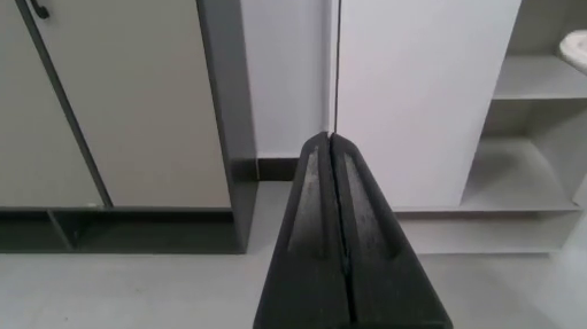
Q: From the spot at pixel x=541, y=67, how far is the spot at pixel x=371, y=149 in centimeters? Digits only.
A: 45
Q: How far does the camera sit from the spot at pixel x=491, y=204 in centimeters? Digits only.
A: 83
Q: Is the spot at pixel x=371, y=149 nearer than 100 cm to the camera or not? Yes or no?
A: Yes
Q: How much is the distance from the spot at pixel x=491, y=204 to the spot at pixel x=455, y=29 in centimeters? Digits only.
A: 43
